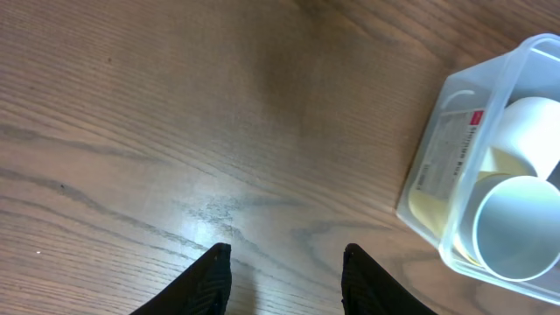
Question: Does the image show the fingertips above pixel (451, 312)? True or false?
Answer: true

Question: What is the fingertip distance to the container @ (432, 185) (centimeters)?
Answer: 20 cm

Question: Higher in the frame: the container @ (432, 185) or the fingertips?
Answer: the container @ (432, 185)

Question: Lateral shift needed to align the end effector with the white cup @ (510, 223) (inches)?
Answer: 7 in to the right

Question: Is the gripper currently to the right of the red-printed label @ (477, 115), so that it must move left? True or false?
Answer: false

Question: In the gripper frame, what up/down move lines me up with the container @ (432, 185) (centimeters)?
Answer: 5 cm down

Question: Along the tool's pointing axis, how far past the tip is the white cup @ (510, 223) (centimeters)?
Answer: 10 cm

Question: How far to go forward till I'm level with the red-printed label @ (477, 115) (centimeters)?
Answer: 13 cm

